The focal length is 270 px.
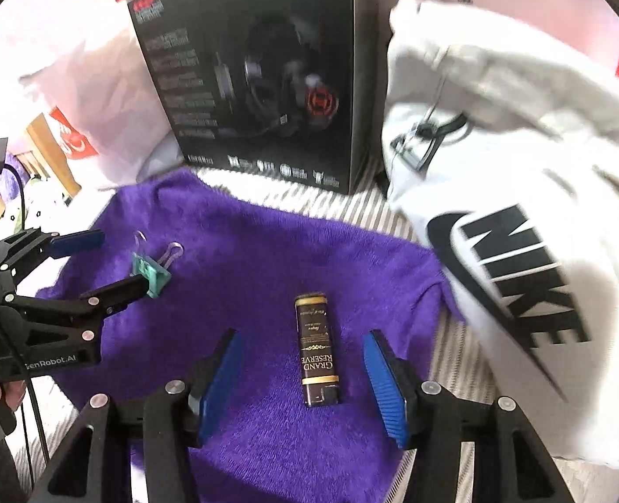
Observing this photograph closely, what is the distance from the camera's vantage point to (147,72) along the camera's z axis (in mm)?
206

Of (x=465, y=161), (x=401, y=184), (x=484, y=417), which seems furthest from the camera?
(x=401, y=184)

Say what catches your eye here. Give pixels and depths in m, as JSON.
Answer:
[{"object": "towel", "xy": [271, 248], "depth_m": 0.217}, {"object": "white Nike bag", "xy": [517, 213], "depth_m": 0.109}, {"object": "dark brown lighter", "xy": [317, 356], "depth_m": 0.163}]

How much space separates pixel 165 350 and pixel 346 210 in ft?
0.66

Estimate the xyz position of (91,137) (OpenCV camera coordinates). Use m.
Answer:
(-0.234, -0.129, 0.203)

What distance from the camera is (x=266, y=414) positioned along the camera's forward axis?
0.497 ft

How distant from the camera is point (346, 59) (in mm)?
150

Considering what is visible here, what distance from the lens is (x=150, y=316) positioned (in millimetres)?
195

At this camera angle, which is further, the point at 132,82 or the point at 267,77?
the point at 132,82

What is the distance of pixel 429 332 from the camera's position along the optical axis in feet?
0.48

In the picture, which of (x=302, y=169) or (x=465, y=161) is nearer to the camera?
(x=465, y=161)

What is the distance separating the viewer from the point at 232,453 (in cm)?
13.6

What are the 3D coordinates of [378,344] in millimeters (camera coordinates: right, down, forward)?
(27, 36, 100)

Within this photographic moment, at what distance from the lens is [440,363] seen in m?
0.17

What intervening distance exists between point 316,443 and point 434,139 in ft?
0.70

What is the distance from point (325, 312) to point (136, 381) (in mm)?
161

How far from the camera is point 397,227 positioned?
0.775ft

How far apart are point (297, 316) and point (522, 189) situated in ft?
0.53
